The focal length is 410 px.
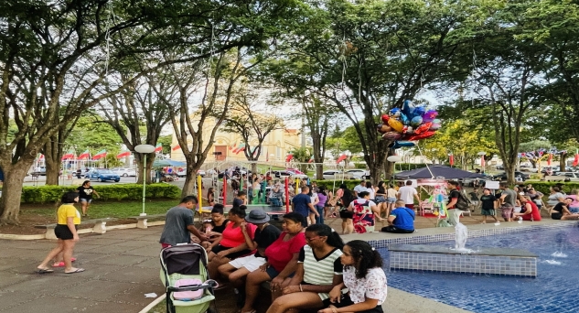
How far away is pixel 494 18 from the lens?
15716mm

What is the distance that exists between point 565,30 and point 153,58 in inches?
653

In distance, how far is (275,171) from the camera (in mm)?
25368

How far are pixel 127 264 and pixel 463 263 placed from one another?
238 inches

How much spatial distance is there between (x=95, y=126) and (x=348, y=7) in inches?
752

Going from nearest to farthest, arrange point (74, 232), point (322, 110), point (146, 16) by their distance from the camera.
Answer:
point (74, 232), point (146, 16), point (322, 110)

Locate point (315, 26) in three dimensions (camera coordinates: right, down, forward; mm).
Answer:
(919, -4581, 14759)

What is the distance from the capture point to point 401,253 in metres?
7.19

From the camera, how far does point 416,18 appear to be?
16020 millimetres

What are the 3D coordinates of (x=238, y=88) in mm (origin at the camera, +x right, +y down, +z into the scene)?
(-3379, -4517, 27780)

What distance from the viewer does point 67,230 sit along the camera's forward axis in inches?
279

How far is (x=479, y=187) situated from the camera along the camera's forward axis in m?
24.8

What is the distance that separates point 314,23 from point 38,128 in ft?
30.3

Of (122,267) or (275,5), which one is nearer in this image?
(122,267)

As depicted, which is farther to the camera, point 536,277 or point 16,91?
point 16,91

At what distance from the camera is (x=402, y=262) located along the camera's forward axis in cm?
720

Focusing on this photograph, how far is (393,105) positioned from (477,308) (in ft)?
53.5

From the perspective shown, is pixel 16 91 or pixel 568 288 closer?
pixel 568 288

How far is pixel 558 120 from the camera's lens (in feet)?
78.6

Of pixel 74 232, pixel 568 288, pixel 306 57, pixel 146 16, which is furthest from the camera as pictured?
pixel 306 57

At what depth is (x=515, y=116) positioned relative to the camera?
23.1m

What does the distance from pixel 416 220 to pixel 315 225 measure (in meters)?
12.2

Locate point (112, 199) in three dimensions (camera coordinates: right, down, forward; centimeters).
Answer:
(-843, 208, 2002)
